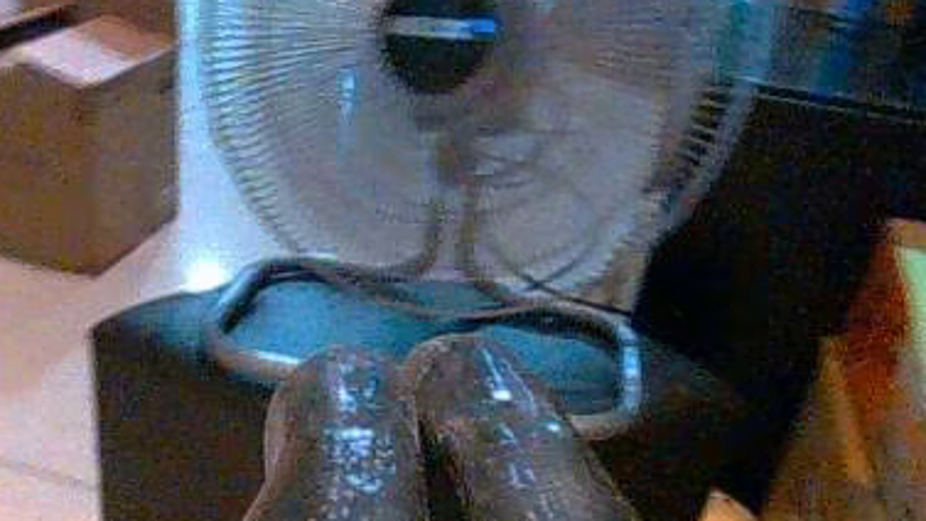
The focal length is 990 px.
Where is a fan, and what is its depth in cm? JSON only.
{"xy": [487, 11], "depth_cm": 70.8}
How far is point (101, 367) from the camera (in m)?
0.91
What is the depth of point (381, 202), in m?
0.85
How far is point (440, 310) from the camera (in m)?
0.93
